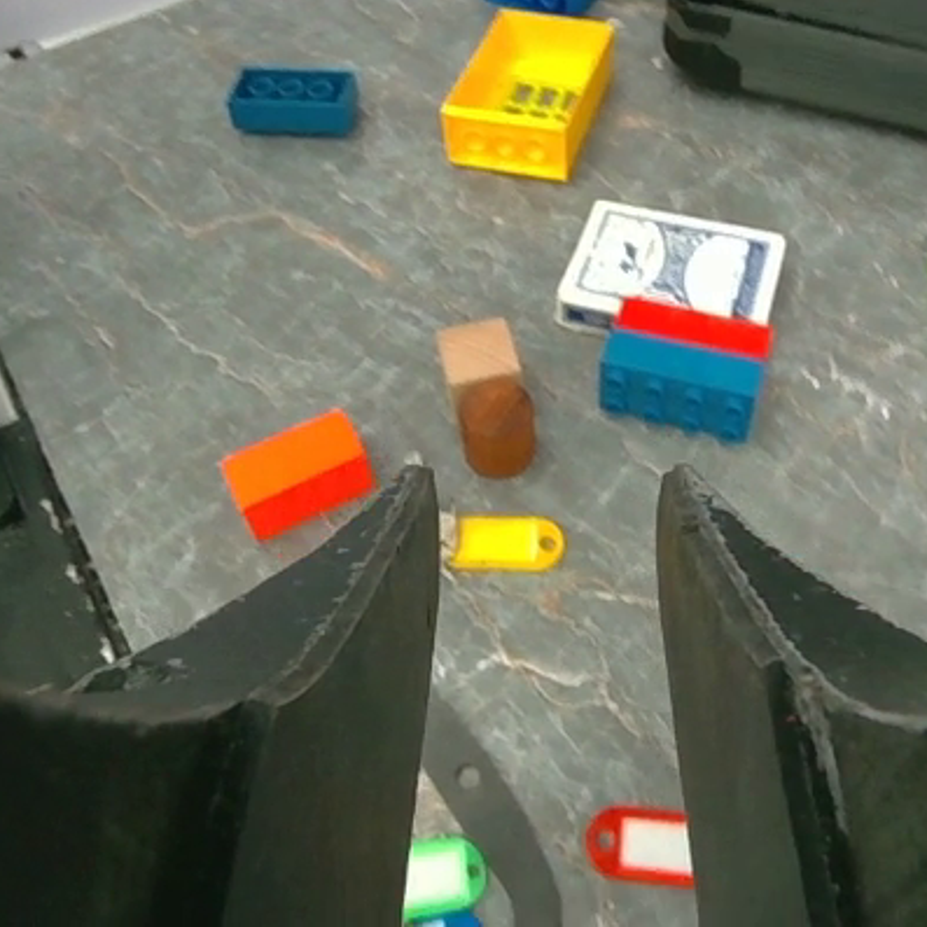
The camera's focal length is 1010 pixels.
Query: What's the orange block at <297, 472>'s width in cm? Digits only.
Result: 3.3
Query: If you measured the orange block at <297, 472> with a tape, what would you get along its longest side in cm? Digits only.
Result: 4.9
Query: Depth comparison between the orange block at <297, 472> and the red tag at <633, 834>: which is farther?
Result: orange block
